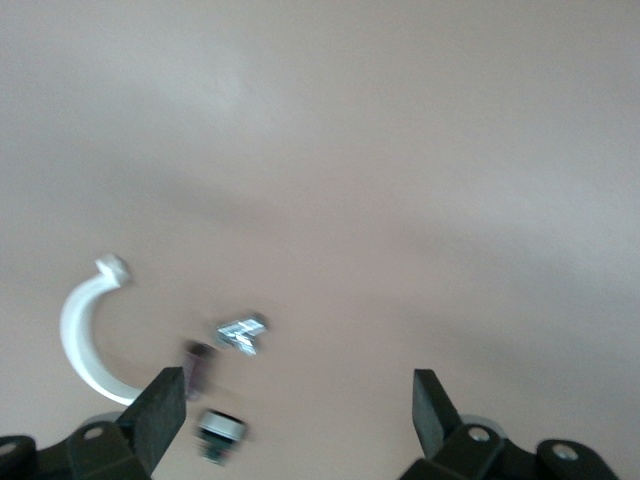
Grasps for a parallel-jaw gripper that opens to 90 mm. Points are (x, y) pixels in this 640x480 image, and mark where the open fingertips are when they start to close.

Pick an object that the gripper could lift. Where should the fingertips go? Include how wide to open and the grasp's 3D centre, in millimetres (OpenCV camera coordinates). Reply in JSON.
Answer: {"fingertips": [[226, 356], [258, 303]], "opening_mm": 79, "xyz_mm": [-93, 100, 447]}

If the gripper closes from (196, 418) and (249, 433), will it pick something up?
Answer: Yes

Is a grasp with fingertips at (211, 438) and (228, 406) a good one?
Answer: Yes

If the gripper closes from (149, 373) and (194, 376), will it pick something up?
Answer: No

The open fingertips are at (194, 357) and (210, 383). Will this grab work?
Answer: No

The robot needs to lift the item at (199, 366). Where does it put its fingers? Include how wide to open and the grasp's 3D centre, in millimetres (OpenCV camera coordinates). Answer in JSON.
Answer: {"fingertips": [[187, 370], [217, 371]], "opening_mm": 37, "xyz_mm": [-143, 151, 460]}

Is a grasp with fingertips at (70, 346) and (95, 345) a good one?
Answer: Yes

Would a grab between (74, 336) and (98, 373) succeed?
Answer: No

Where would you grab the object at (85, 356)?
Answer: [[60, 342], [104, 350]]

